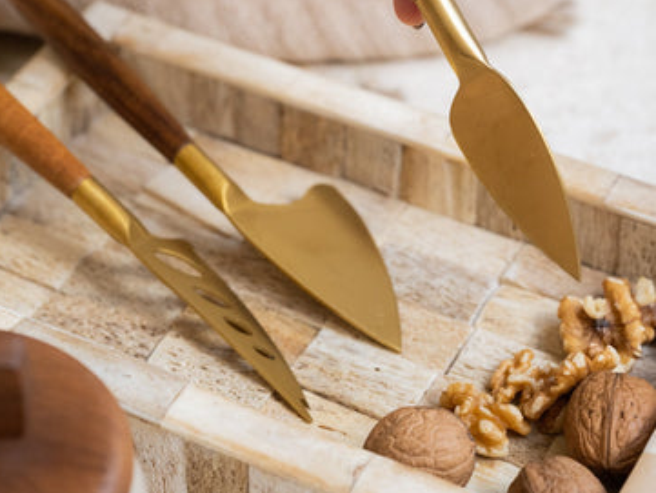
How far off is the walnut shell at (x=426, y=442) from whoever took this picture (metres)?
0.601
